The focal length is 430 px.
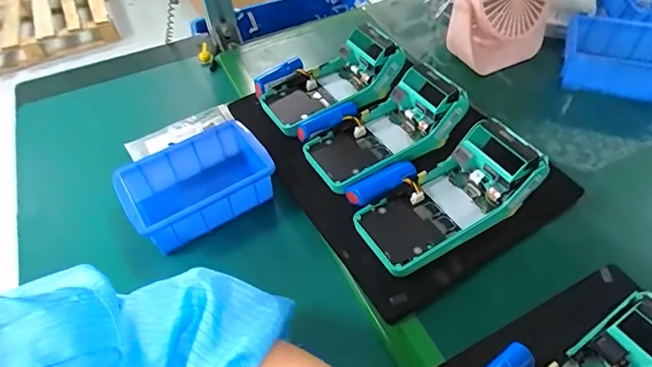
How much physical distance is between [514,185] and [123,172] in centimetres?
37.2

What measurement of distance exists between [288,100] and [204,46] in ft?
0.607

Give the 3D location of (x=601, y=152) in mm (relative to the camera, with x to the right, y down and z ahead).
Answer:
(305, -34, 478)

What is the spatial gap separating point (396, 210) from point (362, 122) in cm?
11.9

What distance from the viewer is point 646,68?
1.640 ft

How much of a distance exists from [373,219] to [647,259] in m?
0.253

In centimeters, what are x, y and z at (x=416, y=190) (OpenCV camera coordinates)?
(8.7, 0.7, 41.7)

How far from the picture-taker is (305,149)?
46.0 cm

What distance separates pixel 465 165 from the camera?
416mm

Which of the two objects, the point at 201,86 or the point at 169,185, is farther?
the point at 201,86

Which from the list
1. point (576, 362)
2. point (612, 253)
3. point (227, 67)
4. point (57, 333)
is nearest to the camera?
point (57, 333)

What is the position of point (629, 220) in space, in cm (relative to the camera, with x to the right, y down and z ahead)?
(29.2, 3.6, 41.6)

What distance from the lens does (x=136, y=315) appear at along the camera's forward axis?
25.8 cm

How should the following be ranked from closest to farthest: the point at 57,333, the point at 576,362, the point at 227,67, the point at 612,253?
the point at 57,333, the point at 576,362, the point at 612,253, the point at 227,67

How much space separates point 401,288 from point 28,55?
5.564 feet

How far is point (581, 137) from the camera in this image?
0.496 meters

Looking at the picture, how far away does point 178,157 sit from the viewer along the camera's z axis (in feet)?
1.522

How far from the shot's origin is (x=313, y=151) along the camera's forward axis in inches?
18.20

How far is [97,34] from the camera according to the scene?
161.7 centimetres

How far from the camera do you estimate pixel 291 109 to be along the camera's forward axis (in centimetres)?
51.9

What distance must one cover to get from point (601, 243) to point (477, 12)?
29.2cm

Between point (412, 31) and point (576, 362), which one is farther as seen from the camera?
point (412, 31)
